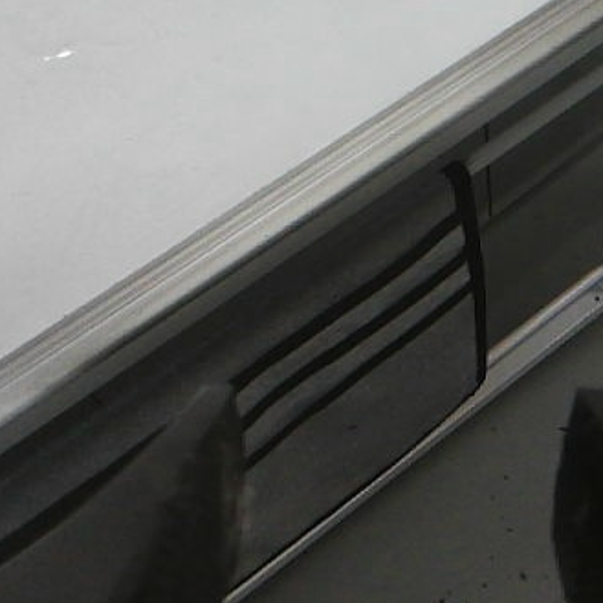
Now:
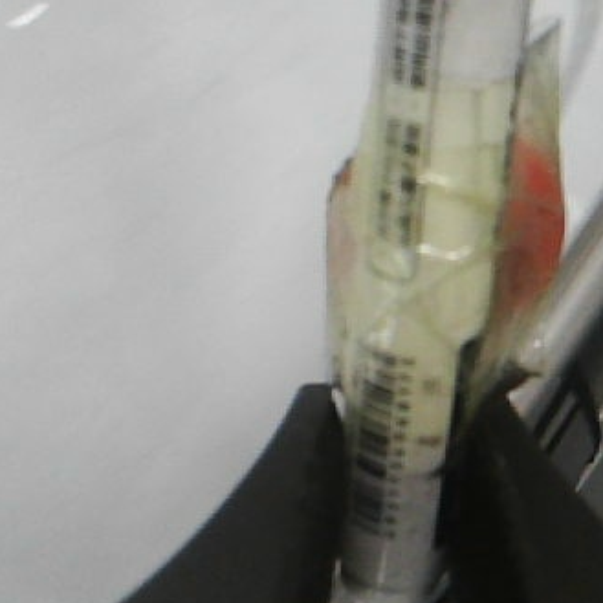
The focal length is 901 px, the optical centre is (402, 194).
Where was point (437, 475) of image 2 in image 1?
moved
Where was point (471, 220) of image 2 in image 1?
out of view
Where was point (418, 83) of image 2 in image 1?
out of view
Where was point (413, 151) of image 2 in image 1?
out of view
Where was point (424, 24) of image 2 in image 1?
out of view
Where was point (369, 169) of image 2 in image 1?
out of view
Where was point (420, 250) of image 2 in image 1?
out of view
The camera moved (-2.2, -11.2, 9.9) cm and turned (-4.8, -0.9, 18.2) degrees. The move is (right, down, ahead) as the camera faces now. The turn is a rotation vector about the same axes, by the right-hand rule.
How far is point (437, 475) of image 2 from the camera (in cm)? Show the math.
In image 1: it moved, so can't triangulate
Estimated depth ~ 9.7 cm
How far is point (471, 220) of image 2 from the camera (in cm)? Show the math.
In image 1: out of view, so can't triangulate
Estimated depth ~ 8.6 cm
